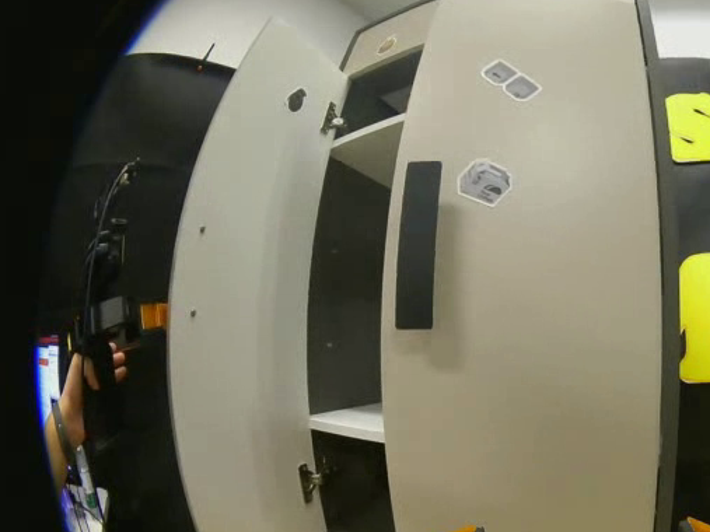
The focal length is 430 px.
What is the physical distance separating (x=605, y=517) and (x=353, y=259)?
20.40 inches

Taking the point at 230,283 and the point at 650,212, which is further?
the point at 230,283

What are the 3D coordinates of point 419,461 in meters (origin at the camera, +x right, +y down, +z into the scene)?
(0.041, 0.161, 0.280)

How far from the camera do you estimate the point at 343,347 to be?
618 millimetres

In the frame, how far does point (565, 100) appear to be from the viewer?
1.030 ft

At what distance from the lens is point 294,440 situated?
1.714ft

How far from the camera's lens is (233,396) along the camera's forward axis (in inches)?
18.89

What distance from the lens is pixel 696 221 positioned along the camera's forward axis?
0.63m

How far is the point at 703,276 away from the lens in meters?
0.60

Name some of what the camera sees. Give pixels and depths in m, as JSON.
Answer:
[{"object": "white shelf", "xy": [353, 422], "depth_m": 0.507}, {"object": "black handle", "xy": [416, 247], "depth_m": 0.299}]

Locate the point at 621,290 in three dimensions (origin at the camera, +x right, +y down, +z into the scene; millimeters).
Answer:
(192, 15, 265)

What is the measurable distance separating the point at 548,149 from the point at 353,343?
0.43 meters

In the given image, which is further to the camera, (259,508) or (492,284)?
(259,508)

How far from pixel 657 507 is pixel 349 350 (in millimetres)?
478

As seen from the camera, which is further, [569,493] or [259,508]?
[259,508]

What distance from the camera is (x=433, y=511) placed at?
0.27m

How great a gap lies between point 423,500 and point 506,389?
118 mm

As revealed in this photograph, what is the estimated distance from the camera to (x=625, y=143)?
0.29 meters
